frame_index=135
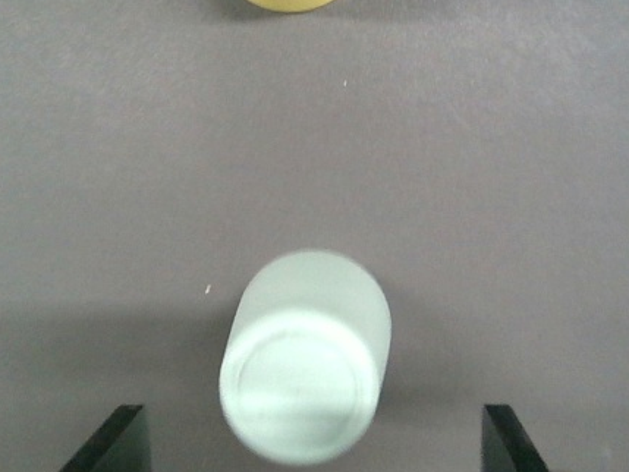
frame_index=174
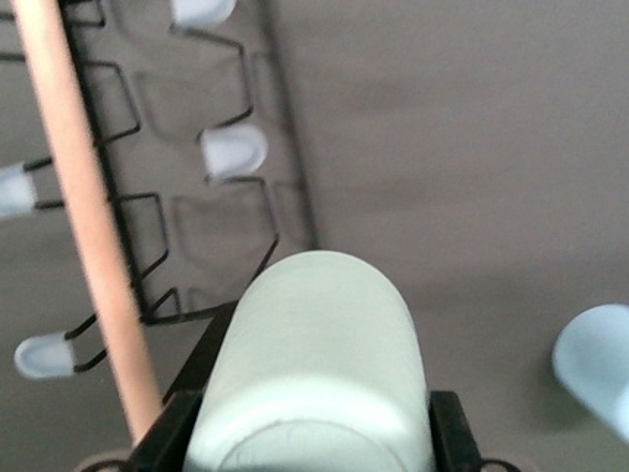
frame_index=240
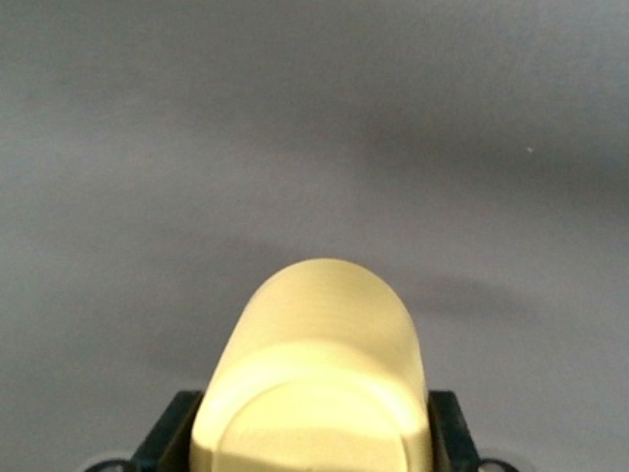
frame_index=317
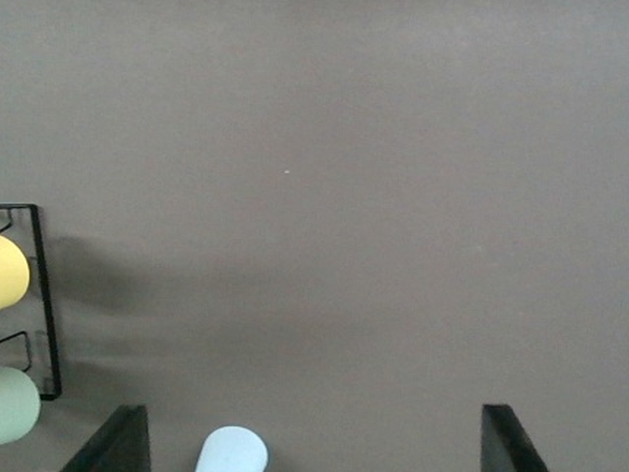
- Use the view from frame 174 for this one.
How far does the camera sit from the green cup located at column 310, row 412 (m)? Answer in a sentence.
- The depth of the green cup located at column 310, row 412 is 0.117 meters.
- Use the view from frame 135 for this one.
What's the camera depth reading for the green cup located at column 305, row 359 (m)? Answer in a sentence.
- The camera is separated from the green cup located at column 305, row 359 by 0.184 meters.
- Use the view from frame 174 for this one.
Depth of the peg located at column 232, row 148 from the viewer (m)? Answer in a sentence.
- The distance between the lens and the peg located at column 232, row 148 is 0.236 meters.
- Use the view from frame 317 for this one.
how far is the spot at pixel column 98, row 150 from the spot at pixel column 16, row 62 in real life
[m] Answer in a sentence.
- A string stretched from the spot at pixel column 16, row 62 to the spot at pixel column 98, row 150 would measure 0.120 meters.
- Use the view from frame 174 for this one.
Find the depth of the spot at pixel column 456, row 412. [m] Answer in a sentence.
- Measured from the camera, the spot at pixel column 456, row 412 is 0.143 meters away.
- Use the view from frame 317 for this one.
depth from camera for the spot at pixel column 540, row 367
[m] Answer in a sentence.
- In camera coordinates, the spot at pixel column 540, row 367 has a depth of 0.615 meters.
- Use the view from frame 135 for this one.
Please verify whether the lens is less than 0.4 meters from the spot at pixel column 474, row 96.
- Yes.
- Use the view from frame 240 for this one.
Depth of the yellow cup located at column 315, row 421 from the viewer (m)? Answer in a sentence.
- The image puts the yellow cup located at column 315, row 421 at a depth of 0.124 meters.
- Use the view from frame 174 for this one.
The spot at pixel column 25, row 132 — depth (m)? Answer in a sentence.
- The camera sees the spot at pixel column 25, row 132 at a depth of 0.386 meters.
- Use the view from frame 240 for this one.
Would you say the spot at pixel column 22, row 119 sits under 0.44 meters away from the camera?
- Yes.
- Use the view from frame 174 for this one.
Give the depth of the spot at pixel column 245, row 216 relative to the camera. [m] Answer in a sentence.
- The distance from the camera to the spot at pixel column 245, row 216 is 0.395 meters.
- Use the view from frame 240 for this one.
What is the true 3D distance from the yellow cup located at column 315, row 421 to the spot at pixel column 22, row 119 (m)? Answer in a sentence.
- The real-world distance between the yellow cup located at column 315, row 421 and the spot at pixel column 22, row 119 is approximately 0.271 meters.
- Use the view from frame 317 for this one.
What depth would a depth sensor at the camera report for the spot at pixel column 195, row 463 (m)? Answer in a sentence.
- The depth at the spot at pixel column 195, row 463 is 0.684 meters.
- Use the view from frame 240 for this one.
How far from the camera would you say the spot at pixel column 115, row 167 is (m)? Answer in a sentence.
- From where the picture was taken, the spot at pixel column 115, row 167 is about 0.314 meters away.
